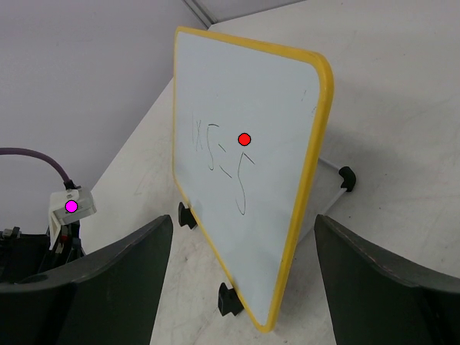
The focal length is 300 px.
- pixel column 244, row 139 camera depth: 9.2 inches
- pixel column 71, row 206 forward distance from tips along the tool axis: 4.9 inches
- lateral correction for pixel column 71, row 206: 8.0 inches left
